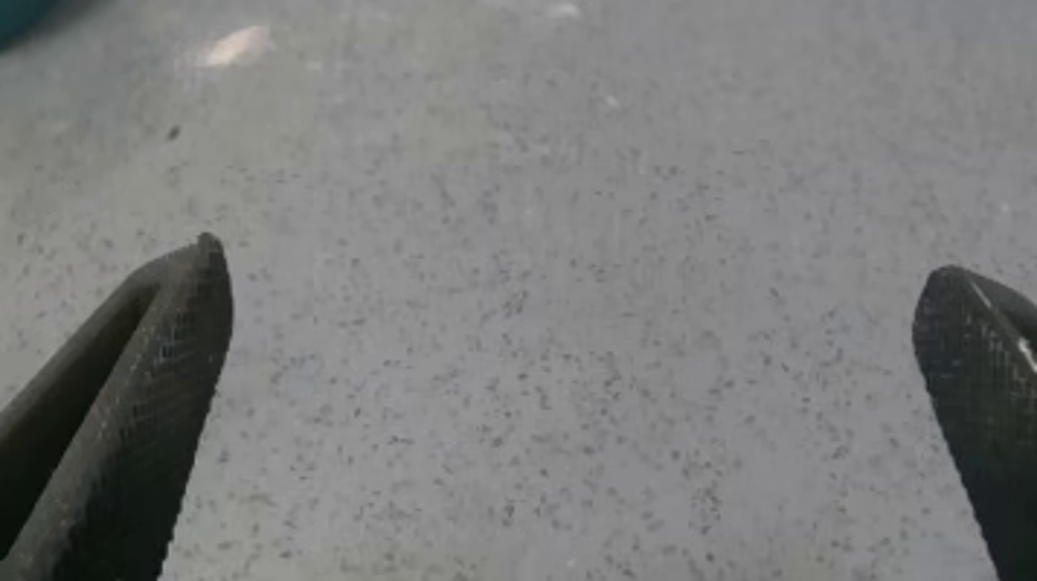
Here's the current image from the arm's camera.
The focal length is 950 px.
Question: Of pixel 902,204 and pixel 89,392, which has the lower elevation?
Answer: Pixel 902,204

